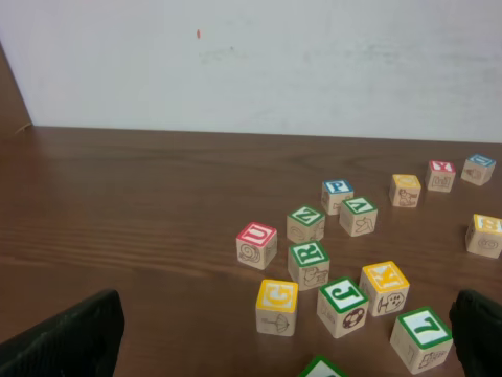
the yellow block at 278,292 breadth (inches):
1.2
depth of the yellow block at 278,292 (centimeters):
26.9
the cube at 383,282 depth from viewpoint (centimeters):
27.9
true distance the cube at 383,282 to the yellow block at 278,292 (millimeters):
87
